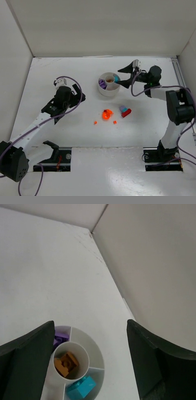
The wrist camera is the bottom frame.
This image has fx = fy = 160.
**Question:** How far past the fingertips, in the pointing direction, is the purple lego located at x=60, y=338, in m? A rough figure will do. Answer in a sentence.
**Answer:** Only counting the approach direction, the purple lego located at x=60, y=338 is forward of the fingertip plane by 0.07 metres.

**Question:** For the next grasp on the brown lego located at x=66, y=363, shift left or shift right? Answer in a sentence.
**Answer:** Relative to my fingers, the brown lego located at x=66, y=363 is on my left.

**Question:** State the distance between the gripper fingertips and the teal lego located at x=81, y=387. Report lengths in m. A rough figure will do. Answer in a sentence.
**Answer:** Measured at the fingertips, my distance to the teal lego located at x=81, y=387 is 0.17 metres.

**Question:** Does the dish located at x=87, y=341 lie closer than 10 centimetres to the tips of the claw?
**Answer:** no

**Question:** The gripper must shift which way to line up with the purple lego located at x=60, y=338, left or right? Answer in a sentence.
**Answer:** To reach the purple lego located at x=60, y=338, the hand has to go left.

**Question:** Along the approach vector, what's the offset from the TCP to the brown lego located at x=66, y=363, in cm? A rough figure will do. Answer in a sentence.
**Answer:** The forward offset of the brown lego located at x=66, y=363 from the gripper's fingertips along the gripper's pointing direction is 3 centimetres.

